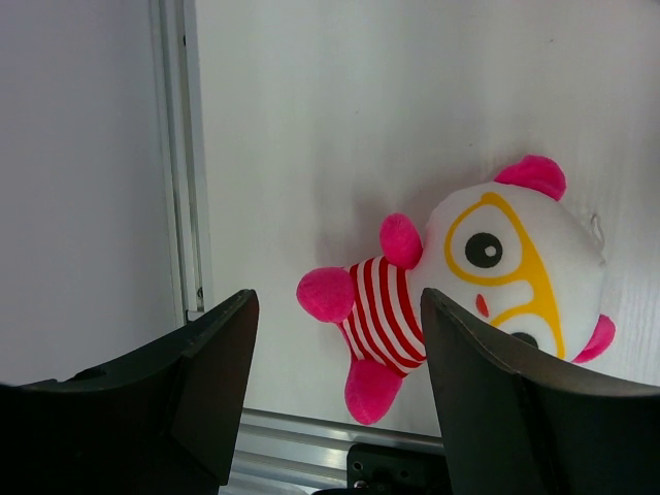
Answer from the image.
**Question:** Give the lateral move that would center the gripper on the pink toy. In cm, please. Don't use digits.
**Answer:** Right: nine centimetres

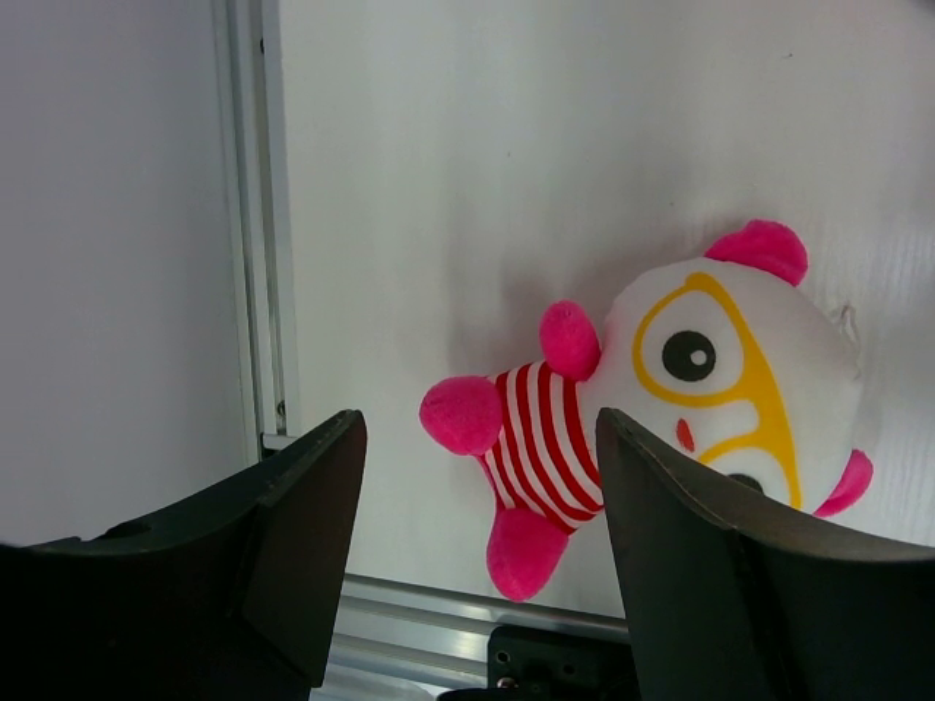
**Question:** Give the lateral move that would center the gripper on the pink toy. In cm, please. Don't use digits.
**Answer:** Right: nine centimetres

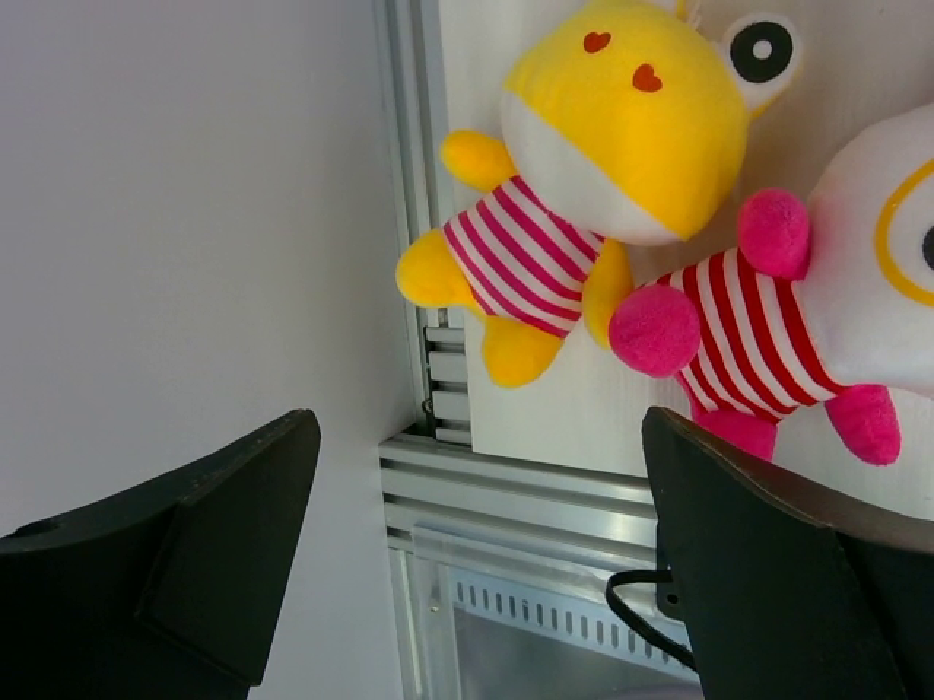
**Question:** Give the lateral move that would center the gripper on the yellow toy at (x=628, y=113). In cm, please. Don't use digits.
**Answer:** Right: six centimetres

